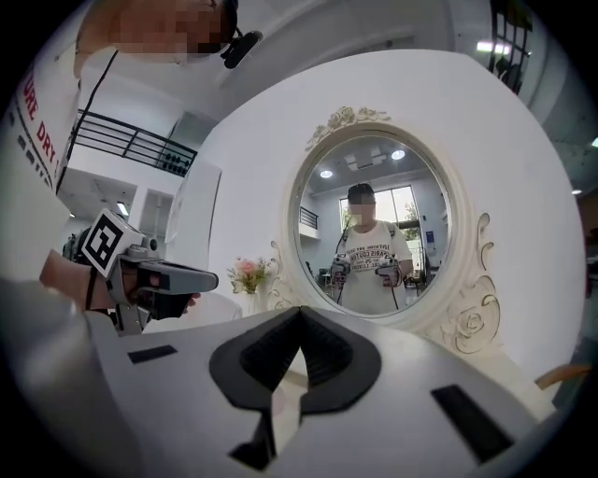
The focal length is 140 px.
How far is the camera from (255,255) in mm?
578

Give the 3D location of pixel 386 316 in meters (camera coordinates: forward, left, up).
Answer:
(0.283, -0.206, -0.193)

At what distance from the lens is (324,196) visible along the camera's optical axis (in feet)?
1.542

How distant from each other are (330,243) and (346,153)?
12.59 inches

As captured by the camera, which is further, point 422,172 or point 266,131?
point 266,131

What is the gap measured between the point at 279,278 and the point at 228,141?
154.4 centimetres

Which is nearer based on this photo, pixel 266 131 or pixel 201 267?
pixel 266 131

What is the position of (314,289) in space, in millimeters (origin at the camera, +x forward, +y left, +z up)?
(407, -41, -159)

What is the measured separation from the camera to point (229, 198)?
864mm

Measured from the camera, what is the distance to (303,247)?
468mm

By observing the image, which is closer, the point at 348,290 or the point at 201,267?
the point at 348,290

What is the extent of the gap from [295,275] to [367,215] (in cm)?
27.9

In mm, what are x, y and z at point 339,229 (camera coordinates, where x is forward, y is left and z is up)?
(423, -119, 24)

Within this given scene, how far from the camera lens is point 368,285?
341 millimetres

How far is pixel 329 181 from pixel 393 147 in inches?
9.44

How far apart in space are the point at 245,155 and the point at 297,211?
0.684 metres

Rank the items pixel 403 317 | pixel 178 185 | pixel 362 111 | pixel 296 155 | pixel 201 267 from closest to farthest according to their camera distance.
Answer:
pixel 403 317
pixel 362 111
pixel 296 155
pixel 201 267
pixel 178 185

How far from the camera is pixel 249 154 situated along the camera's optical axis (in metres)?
0.813

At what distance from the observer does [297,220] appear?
1.630 feet

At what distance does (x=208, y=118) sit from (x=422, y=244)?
15.752 ft

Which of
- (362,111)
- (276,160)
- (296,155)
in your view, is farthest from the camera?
(276,160)

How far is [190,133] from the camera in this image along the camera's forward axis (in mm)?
2629

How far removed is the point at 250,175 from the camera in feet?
2.389
